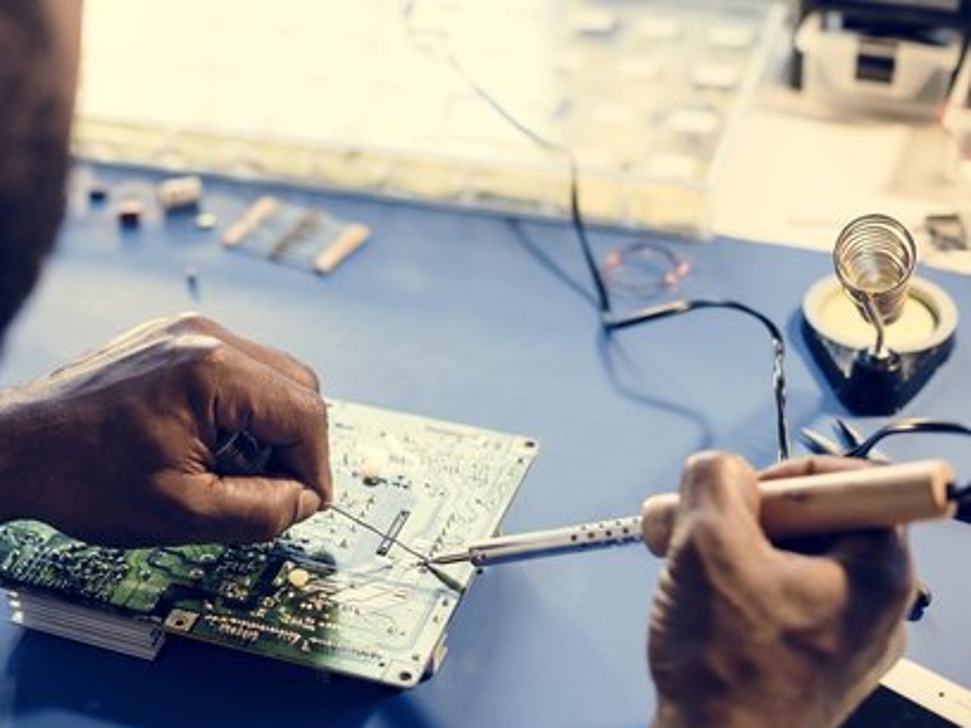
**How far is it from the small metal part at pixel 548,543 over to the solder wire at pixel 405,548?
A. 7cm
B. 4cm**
A

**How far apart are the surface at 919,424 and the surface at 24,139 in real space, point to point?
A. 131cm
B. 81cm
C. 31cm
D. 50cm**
D

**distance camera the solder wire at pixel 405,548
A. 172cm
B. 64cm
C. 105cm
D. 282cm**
C

